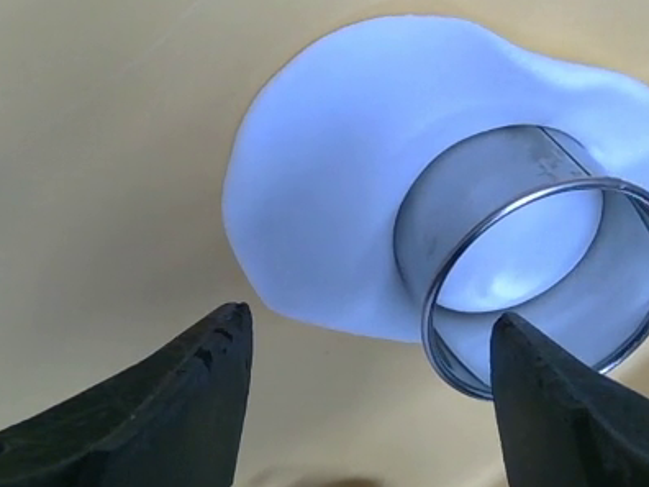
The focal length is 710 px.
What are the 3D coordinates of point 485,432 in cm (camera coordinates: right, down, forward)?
(5.2, 6.0, 22.3)

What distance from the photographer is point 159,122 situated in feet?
0.492

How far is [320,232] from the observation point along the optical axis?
0.168 m

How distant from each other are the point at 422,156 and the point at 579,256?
0.055 meters

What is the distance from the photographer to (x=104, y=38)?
0.456ft

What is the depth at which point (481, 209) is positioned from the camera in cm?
14.2

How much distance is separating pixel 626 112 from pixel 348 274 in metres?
0.077

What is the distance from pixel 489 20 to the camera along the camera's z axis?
0.150 meters

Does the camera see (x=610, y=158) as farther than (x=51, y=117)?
Yes

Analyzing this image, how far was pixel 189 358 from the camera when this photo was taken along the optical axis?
0.112 m

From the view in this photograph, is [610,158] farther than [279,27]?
Yes

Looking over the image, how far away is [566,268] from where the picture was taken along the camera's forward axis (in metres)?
0.184

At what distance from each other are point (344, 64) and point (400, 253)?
47 millimetres

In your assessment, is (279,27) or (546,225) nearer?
(279,27)

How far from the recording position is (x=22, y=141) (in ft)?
0.483

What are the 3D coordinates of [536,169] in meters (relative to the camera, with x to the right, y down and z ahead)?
(0.044, -0.015, 0.144)

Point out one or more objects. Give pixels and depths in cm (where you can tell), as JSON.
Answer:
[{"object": "dough", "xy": [338, 199], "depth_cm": 16.4}, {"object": "metal ring cutter", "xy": [467, 189]}]

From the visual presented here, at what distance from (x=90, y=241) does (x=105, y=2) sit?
2.10 inches
